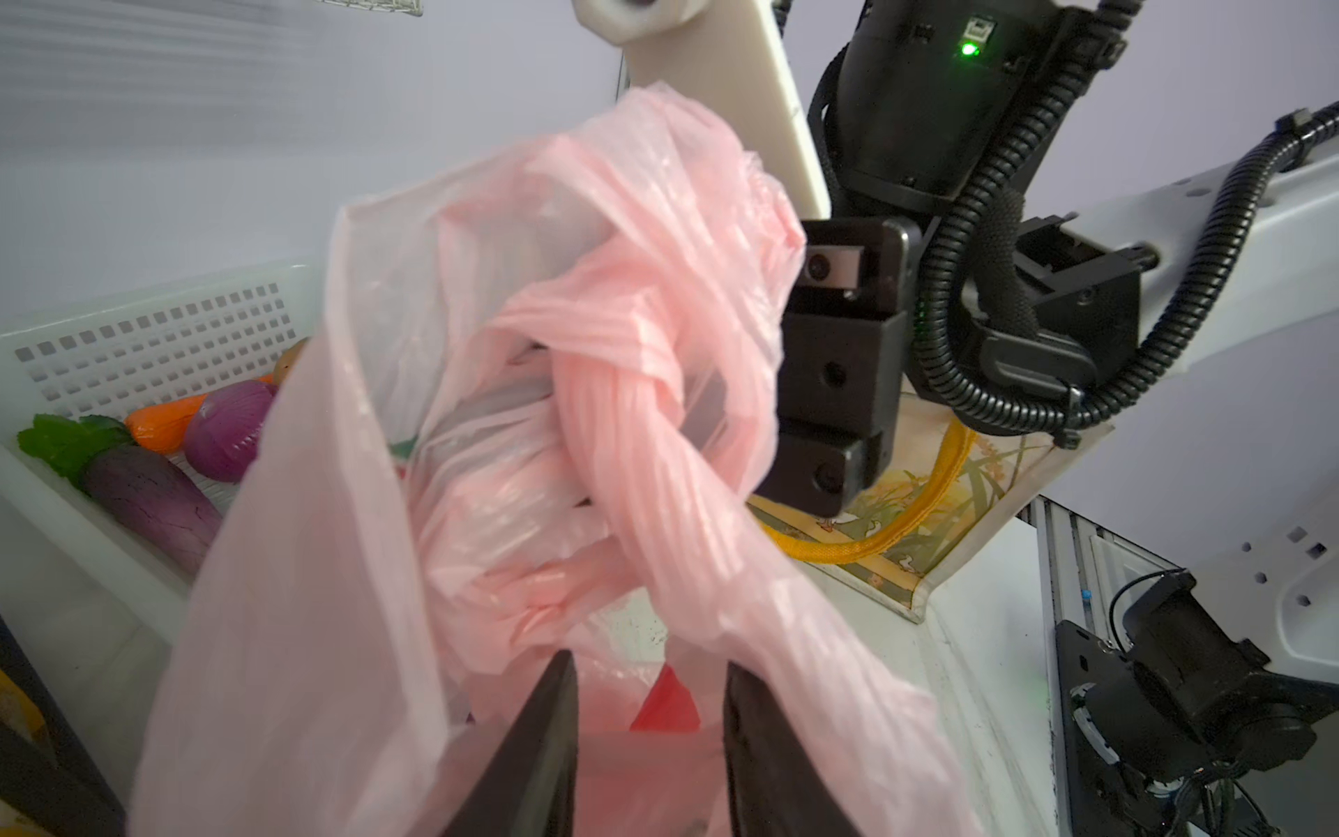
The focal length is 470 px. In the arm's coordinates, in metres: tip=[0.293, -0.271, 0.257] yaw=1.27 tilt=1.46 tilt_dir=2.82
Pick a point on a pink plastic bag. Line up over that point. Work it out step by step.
Pink plastic bag: at (607, 338)
Going straight down, the gripper lands: below the image
Offset right in the image ≈ -0.019 m
Offset up in the image ≈ 0.011 m
Image right, in the arm's axes = (cos(yaw), sin(yaw)) = (cos(1.27), sin(1.27)) = (0.296, 0.955)
Image up, in the arm's axes = (-sin(yaw), cos(yaw)) = (-0.955, 0.296)
Move = offset right * image right + offset up * image up = -0.019 * (0.296, 0.955) + 0.011 * (-0.955, 0.296) = (-0.016, -0.015) m
Target = tip + move = (0.293, -0.271) + (-0.016, -0.015) = (0.277, -0.286) m
Distance to move = sqrt((-0.016)^2 + (-0.015)^2) = 0.022 m
Lined up before moving (within 0.02 m)? 0.022 >= 0.02, so no
